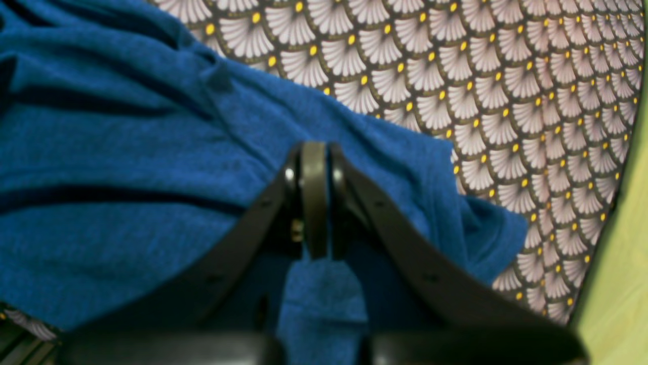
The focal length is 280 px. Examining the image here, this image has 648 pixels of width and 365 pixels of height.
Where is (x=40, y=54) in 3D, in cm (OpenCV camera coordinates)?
(-13.6, -6.2, 13.0)

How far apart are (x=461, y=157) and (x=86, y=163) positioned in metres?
0.231

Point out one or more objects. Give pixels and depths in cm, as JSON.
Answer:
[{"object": "T-shirt", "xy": [126, 152], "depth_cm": 14.0}]

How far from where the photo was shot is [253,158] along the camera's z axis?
15.6 centimetres

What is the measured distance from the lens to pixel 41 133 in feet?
0.436

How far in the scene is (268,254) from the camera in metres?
0.075

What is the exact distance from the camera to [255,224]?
76 mm

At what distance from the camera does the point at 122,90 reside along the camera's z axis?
138 mm

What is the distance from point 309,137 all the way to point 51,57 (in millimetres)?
132

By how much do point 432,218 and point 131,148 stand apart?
0.183 meters

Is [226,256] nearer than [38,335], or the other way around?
[226,256]

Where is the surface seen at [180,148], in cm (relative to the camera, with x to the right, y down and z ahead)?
(-7.6, -1.8, 14.6)

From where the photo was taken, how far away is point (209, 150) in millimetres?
149

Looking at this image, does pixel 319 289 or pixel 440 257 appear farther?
pixel 319 289

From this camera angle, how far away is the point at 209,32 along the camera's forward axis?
158 millimetres

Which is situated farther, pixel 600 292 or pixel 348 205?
pixel 600 292

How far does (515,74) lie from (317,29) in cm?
15.7

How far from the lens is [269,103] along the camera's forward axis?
0.164 metres
